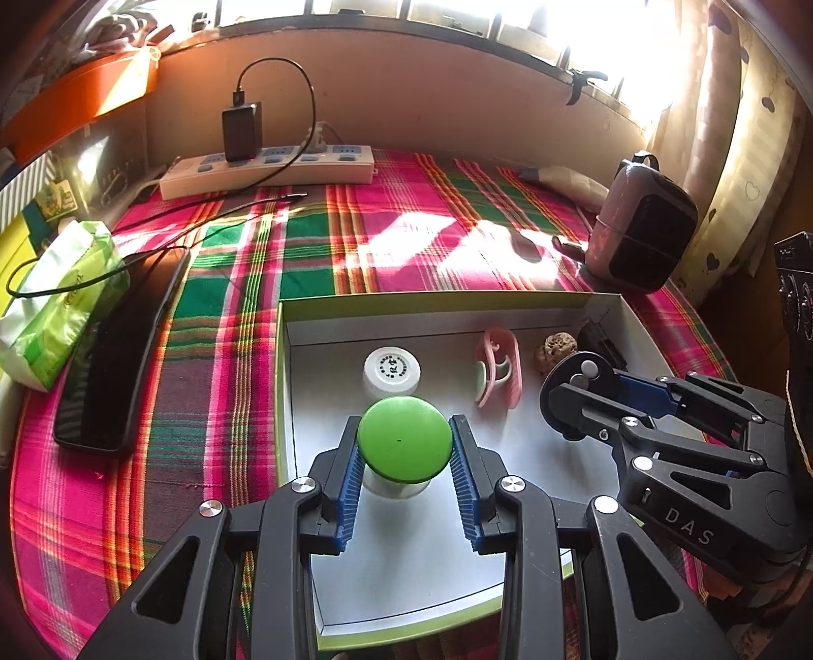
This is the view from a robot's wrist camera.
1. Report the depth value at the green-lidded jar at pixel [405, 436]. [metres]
It's 0.103 metres away.
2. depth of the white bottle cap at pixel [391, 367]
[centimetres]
Around 14.7 centimetres.
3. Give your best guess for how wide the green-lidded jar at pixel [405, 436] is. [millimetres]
Approximately 31 millimetres.
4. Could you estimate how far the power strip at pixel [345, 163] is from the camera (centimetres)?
The camera is 28.8 centimetres from the power strip at pixel [345, 163].
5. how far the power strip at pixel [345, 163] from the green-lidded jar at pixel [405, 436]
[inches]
Roughly 11.7 inches in a straight line.
